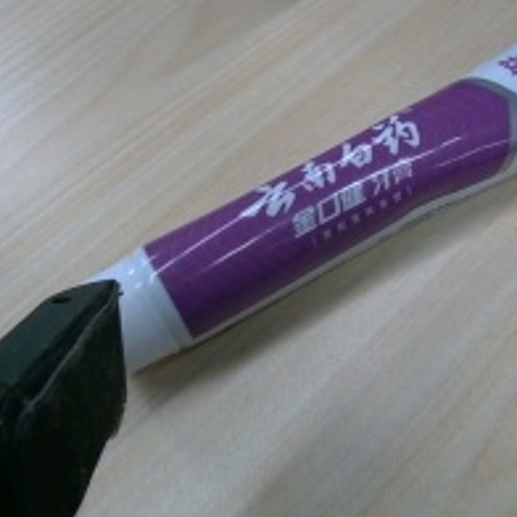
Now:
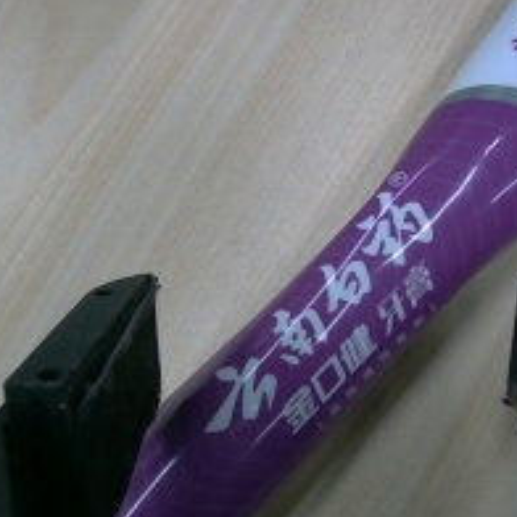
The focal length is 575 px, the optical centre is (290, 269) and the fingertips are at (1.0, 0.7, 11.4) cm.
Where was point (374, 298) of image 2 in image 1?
[371, 169]
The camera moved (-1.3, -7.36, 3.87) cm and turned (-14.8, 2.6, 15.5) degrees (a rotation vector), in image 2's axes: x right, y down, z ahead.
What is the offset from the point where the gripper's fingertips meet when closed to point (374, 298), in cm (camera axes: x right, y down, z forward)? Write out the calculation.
Same point in image 1: (371, 169)
Lens distortion: small
Corrected for the turn = (371, 169) rotated by (14.8, -2.6, -15.5) degrees = (297, -9)
Disparity in y = -9 - 298 = -307 px
Pixels from centre = -9 - 269 = -278 px
Depth = (focal length * move down - pixels from centre * move ahead) / disparity = (575 * (-7.36) - (-278) * 3.87) / (-307) = (-4232 - (-1075.86)) / (-307) = -3156.14 / (-307) = 10.3 cm
Right of the camera = (x - centre x) * depth / focal length = (374 - 290) * 10.3 / 575 = 1.5 cm
Down from the camera = (y - centre y) * depth / focal length = (298 - 269) * 10.3 / 575 = 0.5 cm
From the fingertips = (right, down, depth) - fingertips = (1.5, 0.5, 10.3) - (1.0, 0.7, 11.4) = (0.5, -0.2, -1.1) cm
If I closed now, would that point be between the fingertips? yes
